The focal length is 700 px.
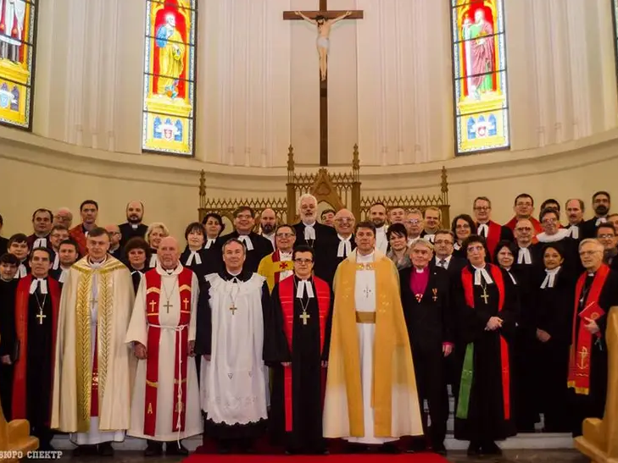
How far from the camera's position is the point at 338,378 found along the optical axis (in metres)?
5.73

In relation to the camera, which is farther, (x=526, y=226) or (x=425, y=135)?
(x=425, y=135)

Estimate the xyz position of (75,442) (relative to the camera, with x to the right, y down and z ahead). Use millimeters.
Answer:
(-1947, 1764, 5856)

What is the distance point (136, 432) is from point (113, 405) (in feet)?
1.08

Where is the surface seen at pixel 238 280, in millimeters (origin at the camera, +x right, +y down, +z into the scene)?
(-601, 420, 5960)

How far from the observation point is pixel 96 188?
12.0 meters

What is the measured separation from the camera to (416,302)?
234 inches

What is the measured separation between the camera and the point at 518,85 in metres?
12.5

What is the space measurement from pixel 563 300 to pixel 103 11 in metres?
9.71

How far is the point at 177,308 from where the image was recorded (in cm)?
598

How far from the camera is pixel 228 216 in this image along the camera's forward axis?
39.1ft

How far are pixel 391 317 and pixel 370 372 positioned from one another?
48cm

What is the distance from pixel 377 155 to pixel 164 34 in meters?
4.67

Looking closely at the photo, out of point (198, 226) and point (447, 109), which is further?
point (447, 109)

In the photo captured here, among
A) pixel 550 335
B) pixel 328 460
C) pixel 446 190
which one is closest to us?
pixel 328 460

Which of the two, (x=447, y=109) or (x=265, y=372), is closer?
(x=265, y=372)

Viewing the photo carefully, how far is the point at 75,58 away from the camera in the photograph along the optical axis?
39.5ft

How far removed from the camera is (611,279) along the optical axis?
19.0ft

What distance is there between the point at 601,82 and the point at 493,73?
2.09m

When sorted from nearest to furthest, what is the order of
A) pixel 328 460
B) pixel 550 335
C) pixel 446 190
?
pixel 328 460
pixel 550 335
pixel 446 190

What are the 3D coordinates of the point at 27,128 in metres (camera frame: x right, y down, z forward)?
(-4.62, -1.70, 11.53)

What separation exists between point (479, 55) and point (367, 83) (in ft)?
7.14

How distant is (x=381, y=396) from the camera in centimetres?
561
